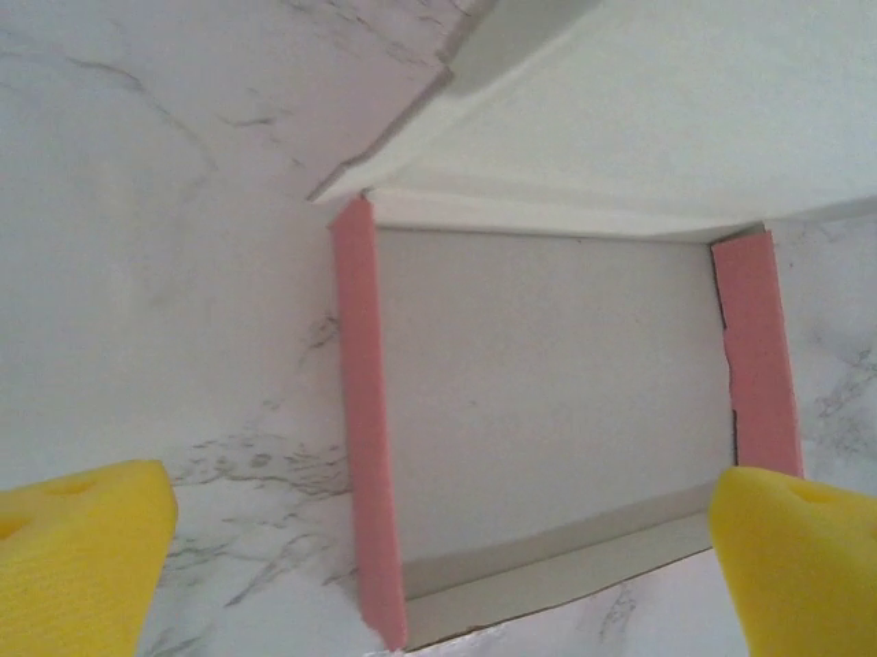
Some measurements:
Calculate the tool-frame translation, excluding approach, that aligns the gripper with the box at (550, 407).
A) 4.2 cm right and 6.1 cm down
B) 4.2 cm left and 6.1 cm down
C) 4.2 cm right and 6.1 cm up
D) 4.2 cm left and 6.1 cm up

A)

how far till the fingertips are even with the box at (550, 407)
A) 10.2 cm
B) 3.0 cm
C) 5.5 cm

A)

